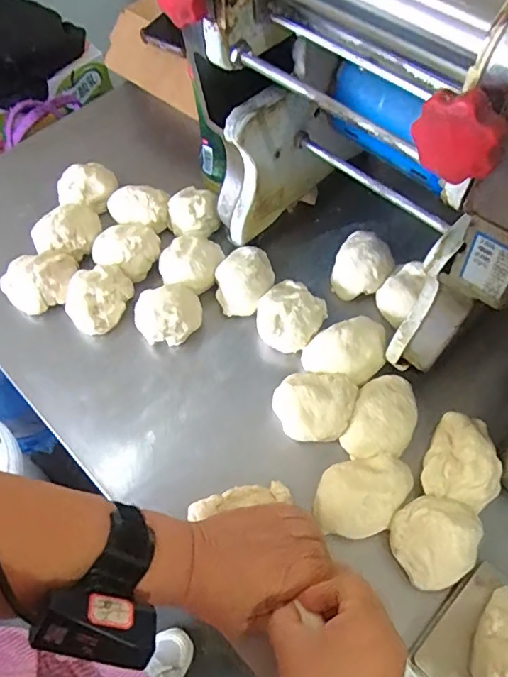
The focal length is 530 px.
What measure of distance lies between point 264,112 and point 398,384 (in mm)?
280

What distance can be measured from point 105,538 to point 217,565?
81 millimetres

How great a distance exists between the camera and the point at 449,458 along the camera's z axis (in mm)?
473

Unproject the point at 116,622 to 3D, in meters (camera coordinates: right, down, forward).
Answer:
(-0.084, 0.172, 0.322)

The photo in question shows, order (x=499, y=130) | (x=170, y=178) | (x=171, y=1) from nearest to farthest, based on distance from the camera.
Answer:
(x=499, y=130)
(x=171, y=1)
(x=170, y=178)

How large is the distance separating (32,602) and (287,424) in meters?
0.25

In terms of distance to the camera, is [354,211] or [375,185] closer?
[375,185]

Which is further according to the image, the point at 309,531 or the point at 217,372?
the point at 217,372

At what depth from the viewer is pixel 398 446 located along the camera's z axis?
1.575ft

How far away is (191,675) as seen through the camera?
110.6cm

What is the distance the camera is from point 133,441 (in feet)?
1.76

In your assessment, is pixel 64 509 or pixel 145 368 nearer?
pixel 64 509

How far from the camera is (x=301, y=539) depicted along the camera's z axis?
1.313ft

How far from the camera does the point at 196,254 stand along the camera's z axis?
582 mm

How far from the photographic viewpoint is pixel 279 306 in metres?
0.55

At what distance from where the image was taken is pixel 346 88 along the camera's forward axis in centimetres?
52.1

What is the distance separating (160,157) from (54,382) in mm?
348

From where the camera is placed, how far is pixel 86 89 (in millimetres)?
1061

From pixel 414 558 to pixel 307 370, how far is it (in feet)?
0.64

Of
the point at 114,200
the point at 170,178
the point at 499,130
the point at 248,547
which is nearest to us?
the point at 499,130

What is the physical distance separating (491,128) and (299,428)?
30.6 centimetres

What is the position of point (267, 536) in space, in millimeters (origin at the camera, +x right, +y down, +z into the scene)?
(10, 147, 396)

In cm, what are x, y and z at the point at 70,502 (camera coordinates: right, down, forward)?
(-12.2, 11.0, 35.5)
